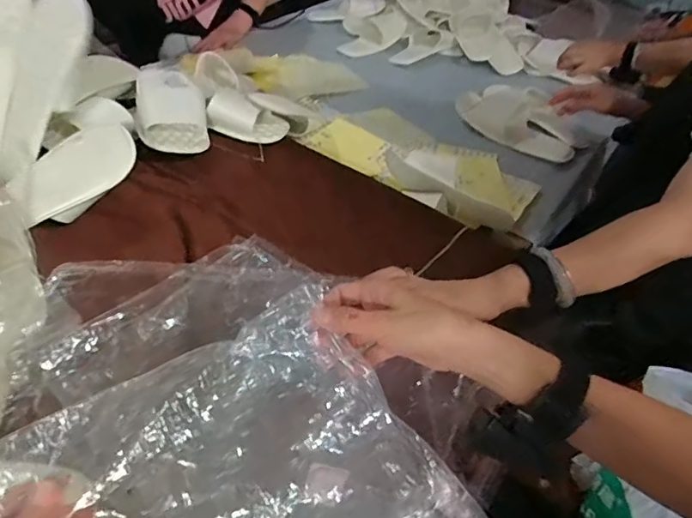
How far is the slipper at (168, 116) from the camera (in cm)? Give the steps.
Opposite edges: (173, 70), (173, 153)
Physical size parallel to the image plane ~ 13.6 cm
Size in pixels = 153 - 70 = 83 px
Focal length ~ 510 px
Depth = focal length * physical size / size in pixels = 510 * 13.6 / 83 = 83.6 cm
